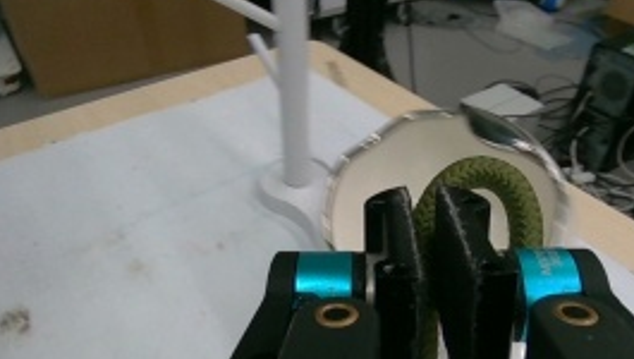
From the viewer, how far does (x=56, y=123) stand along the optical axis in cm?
51.8

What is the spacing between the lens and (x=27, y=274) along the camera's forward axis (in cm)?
34.7

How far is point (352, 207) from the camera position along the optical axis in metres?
0.285

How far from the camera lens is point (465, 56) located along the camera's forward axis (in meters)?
2.104

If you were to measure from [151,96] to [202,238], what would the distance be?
244 millimetres

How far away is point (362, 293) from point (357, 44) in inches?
54.24

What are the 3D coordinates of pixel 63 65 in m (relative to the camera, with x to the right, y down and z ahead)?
(-0.819, -0.366, 1.802)

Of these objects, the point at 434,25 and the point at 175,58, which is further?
the point at 434,25

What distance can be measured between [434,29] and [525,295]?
2.395 metres

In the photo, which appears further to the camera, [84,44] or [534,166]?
[84,44]

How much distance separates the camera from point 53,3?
168.8 centimetres

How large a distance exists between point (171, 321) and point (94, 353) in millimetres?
43

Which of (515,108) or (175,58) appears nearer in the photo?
(515,108)

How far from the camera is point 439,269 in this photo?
9.2cm

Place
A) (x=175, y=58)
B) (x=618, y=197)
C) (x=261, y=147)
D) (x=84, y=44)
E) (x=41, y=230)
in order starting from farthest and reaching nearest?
(x=175, y=58) → (x=84, y=44) → (x=618, y=197) → (x=261, y=147) → (x=41, y=230)

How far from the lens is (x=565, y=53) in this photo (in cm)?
214.3

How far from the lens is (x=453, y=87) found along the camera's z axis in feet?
6.225

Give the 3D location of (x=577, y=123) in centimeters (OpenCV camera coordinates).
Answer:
(77.8, -16.9, 149.2)

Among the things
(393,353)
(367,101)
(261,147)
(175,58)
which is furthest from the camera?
(175,58)

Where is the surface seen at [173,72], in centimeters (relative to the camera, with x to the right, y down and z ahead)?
(-52.2, -38.9, 200.6)

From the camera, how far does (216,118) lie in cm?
49.8

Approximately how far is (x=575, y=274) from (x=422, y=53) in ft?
7.008

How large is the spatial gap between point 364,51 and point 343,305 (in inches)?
54.94
